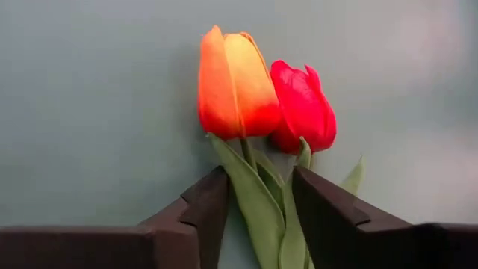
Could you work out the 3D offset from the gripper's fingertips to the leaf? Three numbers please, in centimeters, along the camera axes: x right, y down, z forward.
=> (1.6, -1.2, -0.8)
